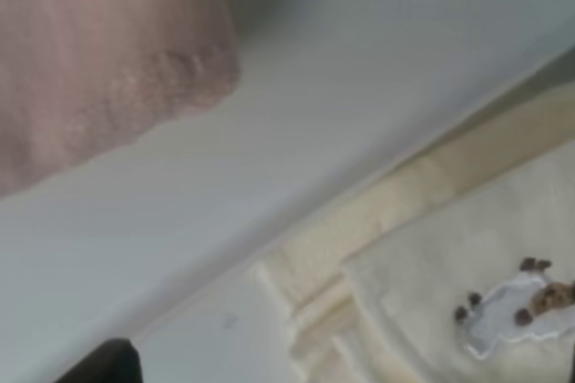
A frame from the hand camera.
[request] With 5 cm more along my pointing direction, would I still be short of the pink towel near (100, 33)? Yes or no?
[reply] no
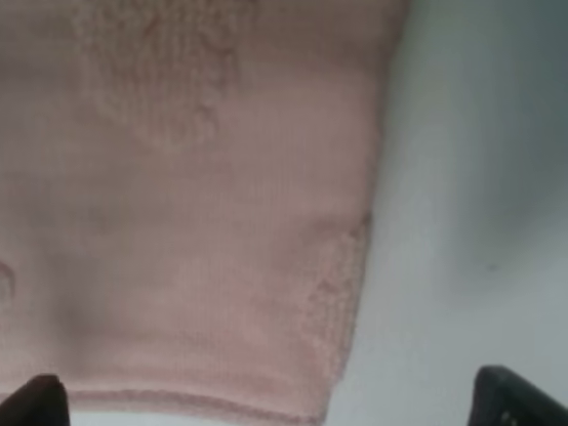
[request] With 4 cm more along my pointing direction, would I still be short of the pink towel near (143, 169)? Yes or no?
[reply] no
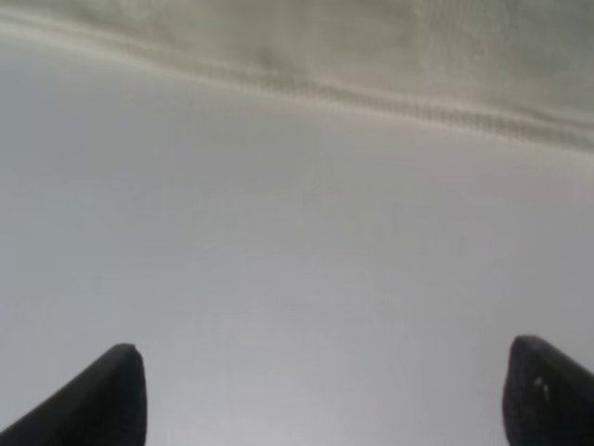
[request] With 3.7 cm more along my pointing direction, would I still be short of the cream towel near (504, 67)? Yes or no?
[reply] yes
